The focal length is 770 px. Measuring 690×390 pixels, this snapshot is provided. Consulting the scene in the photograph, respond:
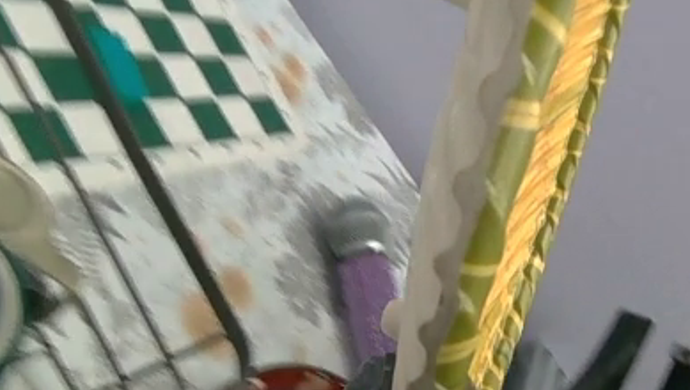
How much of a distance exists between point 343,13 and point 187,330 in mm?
447

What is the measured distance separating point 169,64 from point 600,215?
457 mm

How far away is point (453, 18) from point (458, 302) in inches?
28.27

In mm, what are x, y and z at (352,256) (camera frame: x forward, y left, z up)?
(599, -7, -49)

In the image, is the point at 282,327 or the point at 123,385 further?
the point at 282,327

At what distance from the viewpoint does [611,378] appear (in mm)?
398

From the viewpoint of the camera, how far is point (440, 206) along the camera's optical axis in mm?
86

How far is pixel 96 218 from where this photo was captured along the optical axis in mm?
460

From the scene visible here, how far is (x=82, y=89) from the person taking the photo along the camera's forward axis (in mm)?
508

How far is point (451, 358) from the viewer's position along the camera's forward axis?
0.294 ft

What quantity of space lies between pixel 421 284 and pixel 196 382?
0.387 m

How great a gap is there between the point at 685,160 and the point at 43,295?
0.623 m

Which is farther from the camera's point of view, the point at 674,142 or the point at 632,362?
the point at 674,142

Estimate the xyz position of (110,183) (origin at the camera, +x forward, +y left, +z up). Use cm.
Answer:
(48.3, 14.0, 0.6)

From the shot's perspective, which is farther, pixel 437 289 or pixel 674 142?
pixel 674 142

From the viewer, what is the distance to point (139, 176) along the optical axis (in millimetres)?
502

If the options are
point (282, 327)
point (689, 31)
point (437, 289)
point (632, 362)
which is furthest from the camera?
point (689, 31)

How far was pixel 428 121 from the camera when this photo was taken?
815mm

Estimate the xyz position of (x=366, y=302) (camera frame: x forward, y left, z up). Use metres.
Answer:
(0.578, -0.018, -0.082)

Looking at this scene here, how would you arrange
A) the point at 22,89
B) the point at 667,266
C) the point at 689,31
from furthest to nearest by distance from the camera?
the point at 667,266, the point at 689,31, the point at 22,89

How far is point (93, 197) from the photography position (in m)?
0.467

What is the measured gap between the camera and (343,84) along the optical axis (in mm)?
794

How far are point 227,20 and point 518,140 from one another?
2.072 ft
